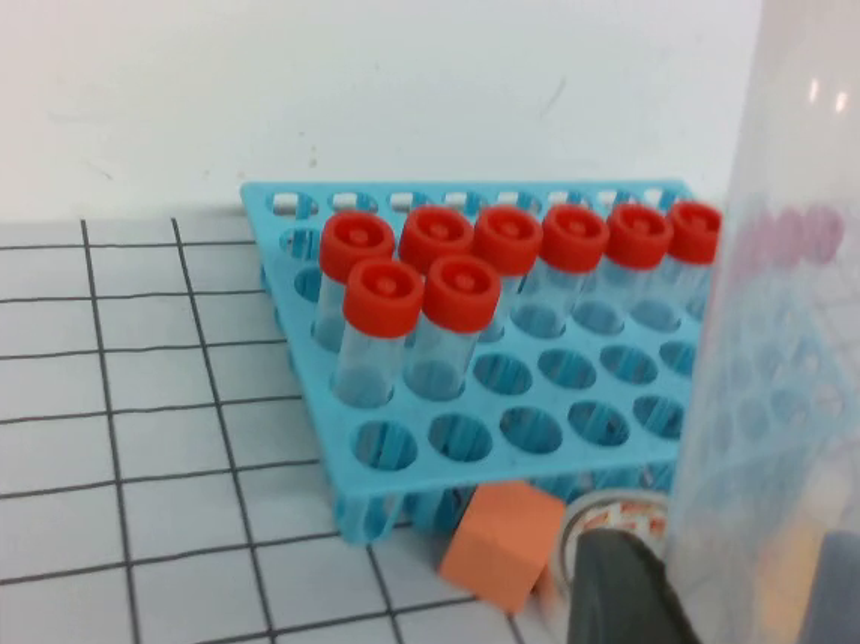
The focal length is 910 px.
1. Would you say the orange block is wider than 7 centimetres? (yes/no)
no
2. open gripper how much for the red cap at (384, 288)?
2.8 centimetres
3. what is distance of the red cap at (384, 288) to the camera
34.3 centimetres
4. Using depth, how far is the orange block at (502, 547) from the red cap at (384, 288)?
11.1 centimetres
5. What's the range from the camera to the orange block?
35.7 centimetres
